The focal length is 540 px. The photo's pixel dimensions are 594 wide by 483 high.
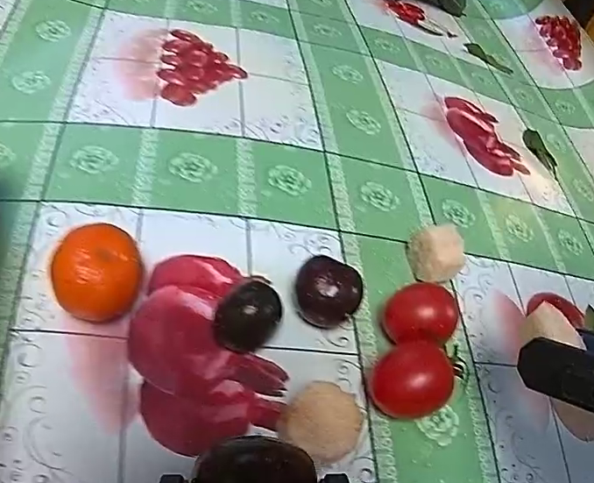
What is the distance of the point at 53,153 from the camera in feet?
0.805

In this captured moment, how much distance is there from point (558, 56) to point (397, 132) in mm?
327

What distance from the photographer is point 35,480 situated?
5.87 inches

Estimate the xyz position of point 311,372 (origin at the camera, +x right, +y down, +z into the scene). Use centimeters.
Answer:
(0.6, 5.2, 21.1)

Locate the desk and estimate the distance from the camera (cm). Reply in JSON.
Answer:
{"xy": [366, 197], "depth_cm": 29.1}

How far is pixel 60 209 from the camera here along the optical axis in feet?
0.736

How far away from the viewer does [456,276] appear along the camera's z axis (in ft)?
0.851

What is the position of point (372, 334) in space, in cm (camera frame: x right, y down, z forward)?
(3.4, 4.0, 23.4)

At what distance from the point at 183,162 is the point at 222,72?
0.310 feet

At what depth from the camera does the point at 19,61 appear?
0.940ft

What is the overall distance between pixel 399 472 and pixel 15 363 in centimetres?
15.2

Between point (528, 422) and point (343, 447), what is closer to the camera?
point (343, 447)

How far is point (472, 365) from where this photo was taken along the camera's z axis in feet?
0.792

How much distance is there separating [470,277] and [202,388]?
16.1 centimetres

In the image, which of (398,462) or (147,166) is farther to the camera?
(147,166)

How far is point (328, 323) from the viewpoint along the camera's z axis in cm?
21.8

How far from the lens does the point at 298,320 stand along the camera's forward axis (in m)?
0.225
